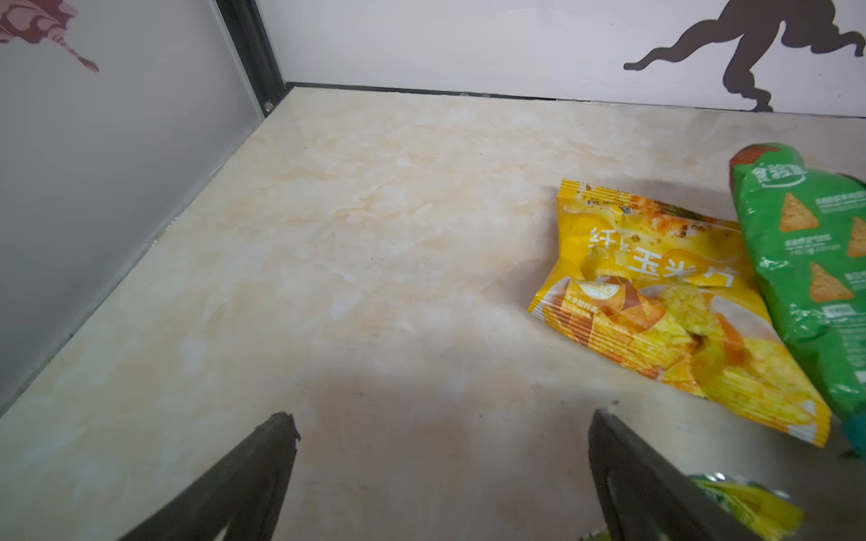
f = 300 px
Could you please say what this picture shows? It shows a few snack packets lying on a marbled surface, with two dark gripper fingers at the bottom edge.
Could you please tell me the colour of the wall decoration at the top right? The decoration at the top right is dark brown.
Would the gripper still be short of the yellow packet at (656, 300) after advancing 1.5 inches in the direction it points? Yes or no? yes
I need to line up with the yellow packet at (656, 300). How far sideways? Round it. right 4 inches
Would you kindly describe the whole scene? A pale, marbled surface is bordered by light-coloured walls with decorative shapes on them. Shiny snack packets lie on the right side, with another partly visible near the bottom edge, while the left side of the surface is empty. Two dark gripper fingers reach in from the bottom.
